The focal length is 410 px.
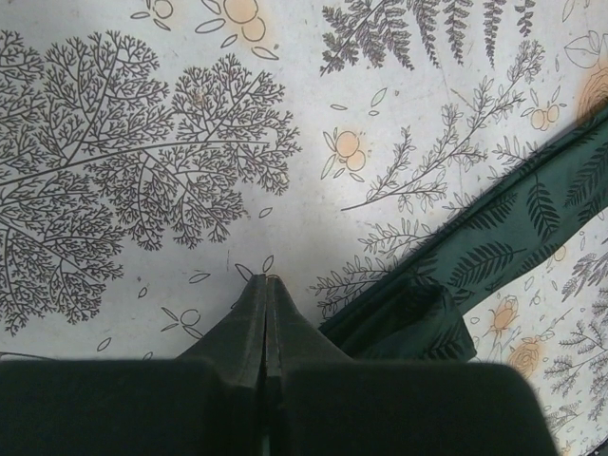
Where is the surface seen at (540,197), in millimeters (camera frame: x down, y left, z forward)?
(-14, -109, 198)

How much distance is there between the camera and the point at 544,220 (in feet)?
0.654

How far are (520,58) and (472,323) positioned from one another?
0.413 ft

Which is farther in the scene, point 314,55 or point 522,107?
point 522,107

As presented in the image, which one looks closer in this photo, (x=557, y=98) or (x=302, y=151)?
(x=302, y=151)

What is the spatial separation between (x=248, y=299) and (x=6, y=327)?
0.075 metres

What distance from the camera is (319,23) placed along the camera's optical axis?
0.465 feet

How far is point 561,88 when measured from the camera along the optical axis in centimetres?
20.3

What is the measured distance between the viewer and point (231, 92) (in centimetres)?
13.3

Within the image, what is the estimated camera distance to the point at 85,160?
117mm

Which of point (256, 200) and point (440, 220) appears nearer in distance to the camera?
point (256, 200)

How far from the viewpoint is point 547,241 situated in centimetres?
20.5

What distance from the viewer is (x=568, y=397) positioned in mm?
267

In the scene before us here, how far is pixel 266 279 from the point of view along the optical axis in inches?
5.54

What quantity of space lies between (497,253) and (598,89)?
104 millimetres

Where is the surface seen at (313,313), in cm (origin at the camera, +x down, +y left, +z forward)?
(3.4, -0.4, 16.6)

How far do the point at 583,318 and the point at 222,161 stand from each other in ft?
0.791

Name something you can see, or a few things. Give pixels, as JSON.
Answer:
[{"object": "green tie", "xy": [535, 203]}]
